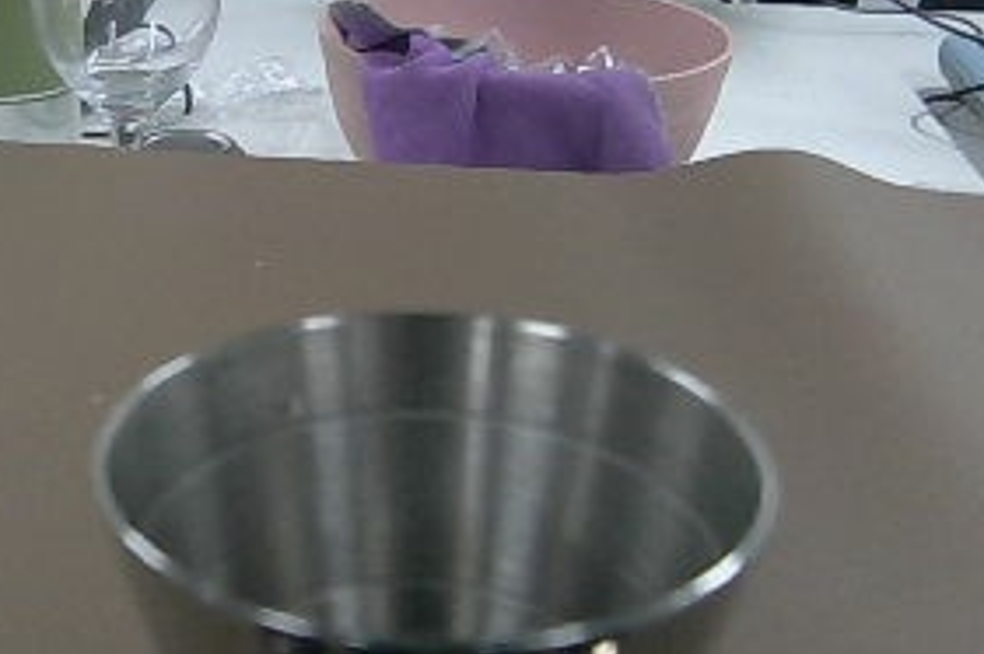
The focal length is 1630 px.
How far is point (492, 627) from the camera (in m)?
0.131
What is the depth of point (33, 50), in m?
0.683
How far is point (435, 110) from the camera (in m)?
0.681
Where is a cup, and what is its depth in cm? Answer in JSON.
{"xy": [435, 547], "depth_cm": 13.2}
